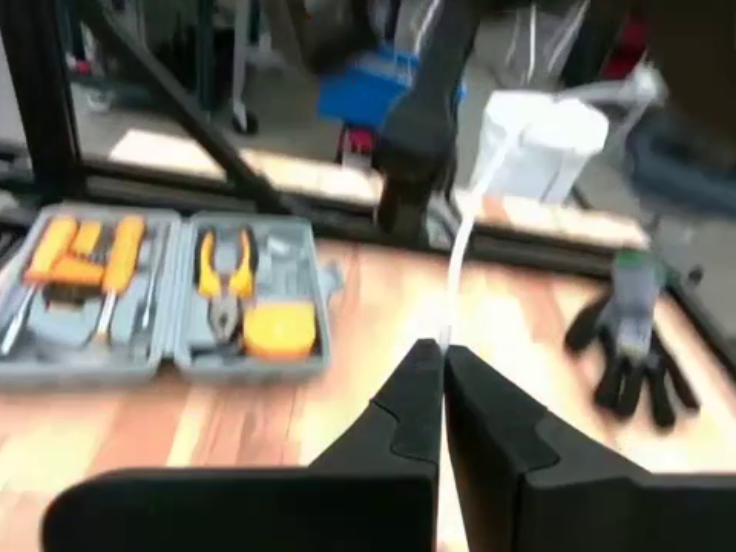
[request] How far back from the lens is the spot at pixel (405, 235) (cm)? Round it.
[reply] 56 cm
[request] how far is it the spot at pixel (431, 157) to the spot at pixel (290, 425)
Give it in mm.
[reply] 287 mm
